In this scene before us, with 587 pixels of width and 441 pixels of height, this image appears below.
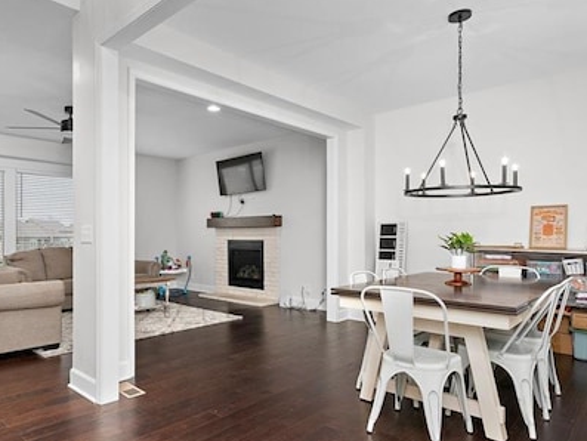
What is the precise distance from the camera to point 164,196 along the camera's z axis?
8291mm

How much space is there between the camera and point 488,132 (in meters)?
5.15

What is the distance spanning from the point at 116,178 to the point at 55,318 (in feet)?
6.05

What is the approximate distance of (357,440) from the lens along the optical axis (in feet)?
7.95

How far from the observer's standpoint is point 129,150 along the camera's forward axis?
3196 mm

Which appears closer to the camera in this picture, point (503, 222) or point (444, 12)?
point (444, 12)

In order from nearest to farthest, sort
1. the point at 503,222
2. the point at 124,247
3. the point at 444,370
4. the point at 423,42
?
1. the point at 444,370
2. the point at 124,247
3. the point at 423,42
4. the point at 503,222

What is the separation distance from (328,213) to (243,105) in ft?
6.60

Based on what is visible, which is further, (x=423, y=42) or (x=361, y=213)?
(x=361, y=213)

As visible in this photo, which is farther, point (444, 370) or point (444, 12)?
point (444, 12)

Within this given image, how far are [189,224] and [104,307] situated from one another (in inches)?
221

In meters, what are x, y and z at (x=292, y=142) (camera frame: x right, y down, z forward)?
(-0.07, -1.19, 6.83)

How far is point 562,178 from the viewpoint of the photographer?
15.6 feet

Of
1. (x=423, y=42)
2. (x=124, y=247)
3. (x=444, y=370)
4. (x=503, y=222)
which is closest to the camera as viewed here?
(x=444, y=370)

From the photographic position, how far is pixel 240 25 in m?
3.32

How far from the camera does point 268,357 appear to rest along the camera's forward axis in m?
3.89

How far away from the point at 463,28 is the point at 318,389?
9.70 feet

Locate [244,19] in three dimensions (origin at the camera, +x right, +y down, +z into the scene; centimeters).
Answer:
(-38, -148, 324)

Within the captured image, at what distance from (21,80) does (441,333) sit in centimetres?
434

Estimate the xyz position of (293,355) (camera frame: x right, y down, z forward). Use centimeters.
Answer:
(-2, 124, 399)

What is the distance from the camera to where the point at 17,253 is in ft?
19.4

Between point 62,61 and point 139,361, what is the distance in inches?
109

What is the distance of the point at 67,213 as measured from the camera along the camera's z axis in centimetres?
696
